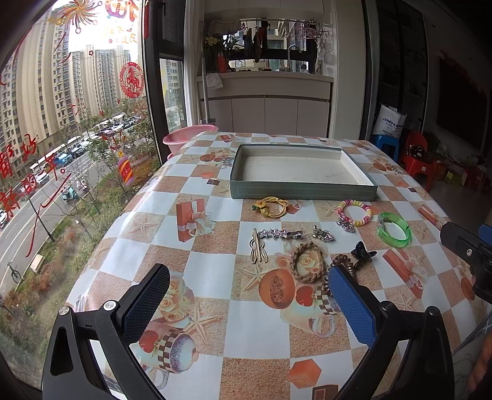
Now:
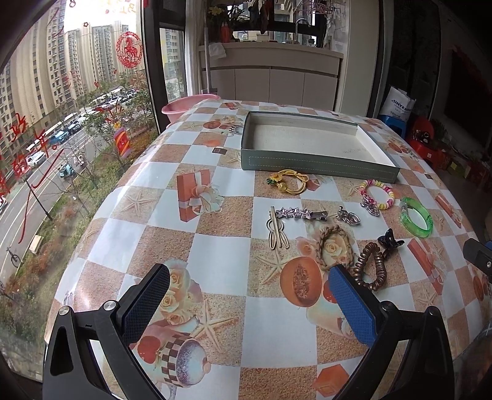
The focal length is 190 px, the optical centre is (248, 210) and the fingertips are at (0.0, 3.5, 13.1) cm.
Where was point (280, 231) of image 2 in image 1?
[261, 248]
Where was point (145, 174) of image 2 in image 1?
[148, 202]
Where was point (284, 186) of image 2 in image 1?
[267, 211]
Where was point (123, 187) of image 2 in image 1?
[130, 212]
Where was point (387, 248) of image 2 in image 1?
[359, 259]
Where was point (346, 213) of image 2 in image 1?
[320, 231]
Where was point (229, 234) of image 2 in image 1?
[218, 252]
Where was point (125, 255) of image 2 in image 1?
[132, 267]
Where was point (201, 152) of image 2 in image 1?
[197, 183]
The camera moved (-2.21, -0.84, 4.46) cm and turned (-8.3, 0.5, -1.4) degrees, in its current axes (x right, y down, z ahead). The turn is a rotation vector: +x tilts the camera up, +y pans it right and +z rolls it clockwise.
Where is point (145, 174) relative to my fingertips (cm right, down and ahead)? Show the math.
In image 1: (148, 202)
Lens distortion: too large to triangulate
Depth: about 27.2 cm
Right of the camera: about -16.7 cm
Down from the camera: about -5.9 cm
Offset = (right, down, depth) - fingertips = (-16.7, -5.9, 27.2) - (0.0, 3.5, 13.1) = (-16.7, -9.4, 14.1) cm
Would closing now pinch that exact spot? no
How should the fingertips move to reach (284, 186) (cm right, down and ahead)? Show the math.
In image 1: (267, 211)
Lens distortion: too large to triangulate
Depth: about 25.3 cm
Right of the camera: about 5.0 cm
Down from the camera: about -3.3 cm
Offset = (right, down, depth) - fingertips = (5.0, -3.3, 25.3) - (0.0, 3.5, 13.1) = (5.0, -6.8, 12.2) cm
Would closing now pinch that exact spot? no
